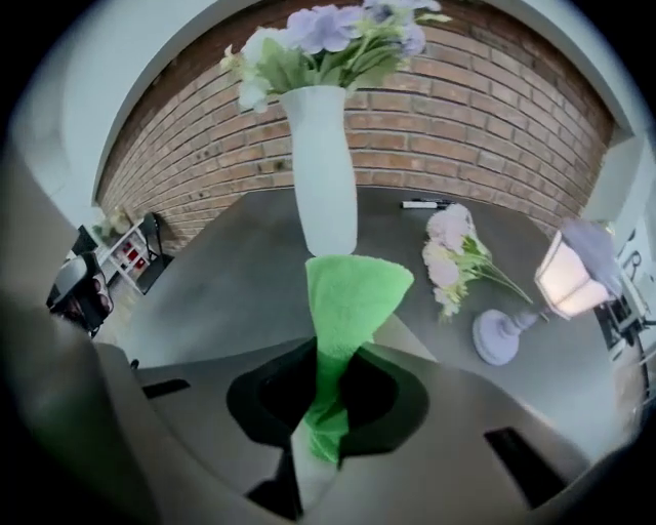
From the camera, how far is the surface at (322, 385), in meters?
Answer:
About 0.089 m.
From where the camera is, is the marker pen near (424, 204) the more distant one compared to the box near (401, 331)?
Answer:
Yes.
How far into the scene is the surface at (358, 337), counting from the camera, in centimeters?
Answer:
Approximately 8.5 cm.
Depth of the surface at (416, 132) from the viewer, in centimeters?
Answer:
Estimated at 33.8 cm.
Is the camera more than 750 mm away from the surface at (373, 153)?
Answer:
No.
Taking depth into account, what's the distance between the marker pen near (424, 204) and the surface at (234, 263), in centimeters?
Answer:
Best guess: 48.4 cm.
